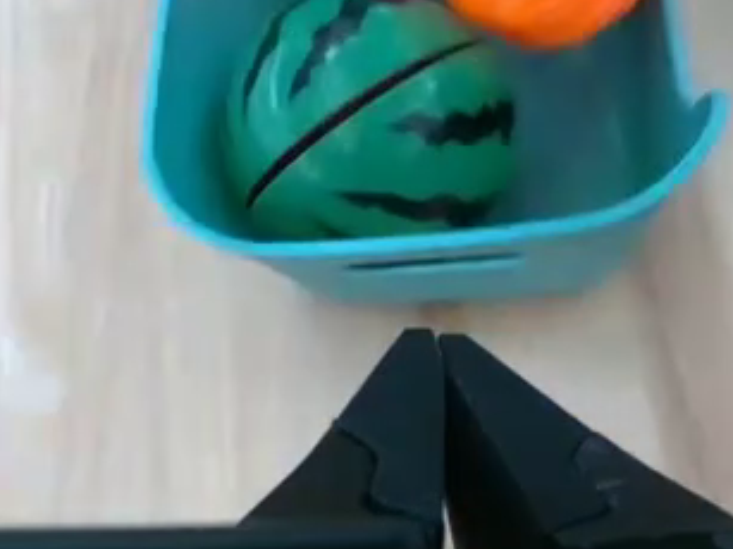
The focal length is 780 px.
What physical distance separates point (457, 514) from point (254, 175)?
0.080m

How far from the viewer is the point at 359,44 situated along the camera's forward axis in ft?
0.466

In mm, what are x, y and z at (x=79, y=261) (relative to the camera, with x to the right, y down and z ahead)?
(-78, -4, 212)

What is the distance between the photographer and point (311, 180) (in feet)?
0.463

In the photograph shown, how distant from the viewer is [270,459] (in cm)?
18.1

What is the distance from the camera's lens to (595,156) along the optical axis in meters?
0.180

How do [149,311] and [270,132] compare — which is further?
[149,311]

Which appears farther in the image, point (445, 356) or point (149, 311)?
point (149, 311)

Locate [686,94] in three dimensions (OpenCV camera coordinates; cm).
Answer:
(5.8, -3.3, 13.8)

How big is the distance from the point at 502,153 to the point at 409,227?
0.024 m

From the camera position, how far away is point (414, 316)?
0.184m

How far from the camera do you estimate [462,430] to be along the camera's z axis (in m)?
0.084

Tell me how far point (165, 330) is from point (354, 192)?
8.2 centimetres

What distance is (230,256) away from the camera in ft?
0.661

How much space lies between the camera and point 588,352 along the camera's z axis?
0.561 ft

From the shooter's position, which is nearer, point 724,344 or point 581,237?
point 581,237

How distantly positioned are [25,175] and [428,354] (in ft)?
0.570
